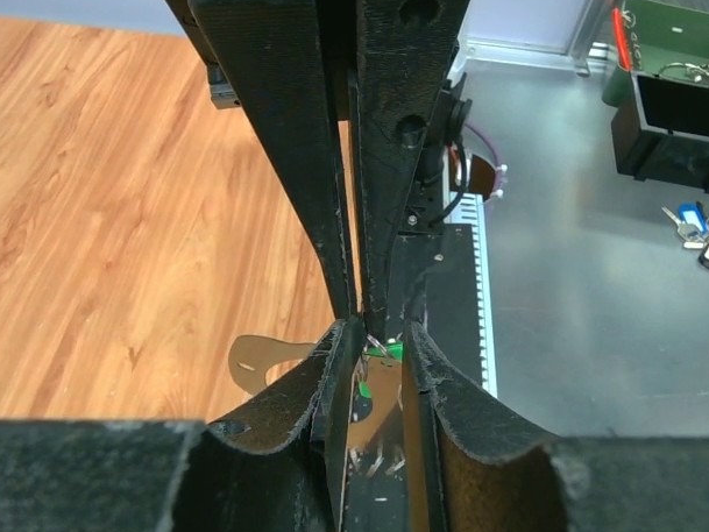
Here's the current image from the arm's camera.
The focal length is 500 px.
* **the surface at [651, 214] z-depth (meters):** 0.591
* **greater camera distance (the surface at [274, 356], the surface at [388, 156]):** surface at [274, 356]
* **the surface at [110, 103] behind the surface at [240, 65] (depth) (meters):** 0.565
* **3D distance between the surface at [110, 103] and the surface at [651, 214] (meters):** 0.696
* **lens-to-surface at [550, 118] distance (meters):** 0.686
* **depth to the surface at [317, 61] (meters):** 0.100
